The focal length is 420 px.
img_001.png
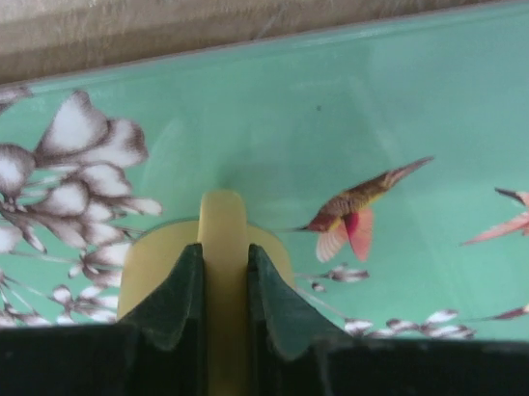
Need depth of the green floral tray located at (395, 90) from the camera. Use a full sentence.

The estimated depth of the green floral tray located at (395, 90) from the camera is 13.7 centimetres.

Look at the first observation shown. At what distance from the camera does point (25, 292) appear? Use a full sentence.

The z-distance from the camera to point (25, 292) is 20.8 centimetres.

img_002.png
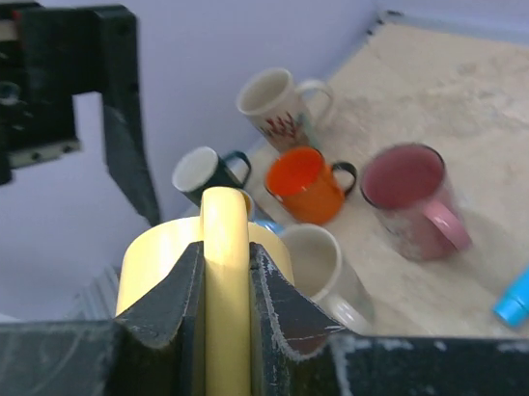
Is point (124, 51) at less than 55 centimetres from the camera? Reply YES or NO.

YES

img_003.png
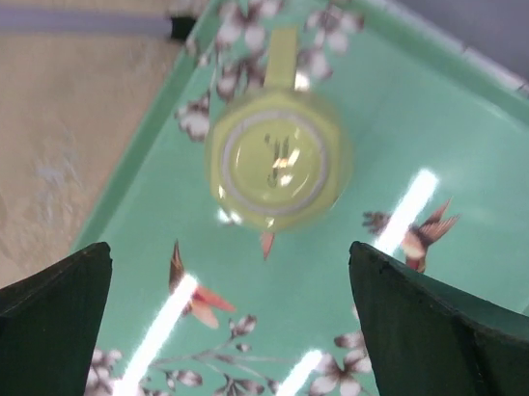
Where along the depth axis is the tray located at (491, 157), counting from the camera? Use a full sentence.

The estimated depth of the tray located at (491, 157) from the camera is 29.0 centimetres.

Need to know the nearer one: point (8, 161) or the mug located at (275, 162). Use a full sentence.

Of point (8, 161) and the mug located at (275, 162), the one in front from the camera's view is the mug located at (275, 162).

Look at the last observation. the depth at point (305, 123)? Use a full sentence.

Point (305, 123) appears at a camera distance of 18.2 centimetres.

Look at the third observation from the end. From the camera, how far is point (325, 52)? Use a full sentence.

Relative to the camera, point (325, 52) sits at a depth of 12.5 centimetres.

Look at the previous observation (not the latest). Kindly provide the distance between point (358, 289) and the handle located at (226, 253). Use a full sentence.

Point (358, 289) and the handle located at (226, 253) sit about 34.9 centimetres from each other.

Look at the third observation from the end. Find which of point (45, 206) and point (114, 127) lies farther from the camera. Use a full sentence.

Comparing point (45, 206) with point (114, 127), the object at greater depth is point (45, 206).

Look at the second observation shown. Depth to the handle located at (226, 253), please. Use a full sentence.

The distance between the camera and the handle located at (226, 253) comes out to 12.2 centimetres.

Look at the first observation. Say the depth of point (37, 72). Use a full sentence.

Looking through the camera, point (37, 72) is about 12.3 centimetres away.

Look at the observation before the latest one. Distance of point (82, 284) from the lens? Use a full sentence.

Point (82, 284) has a depth from the camera of 78.8 centimetres.

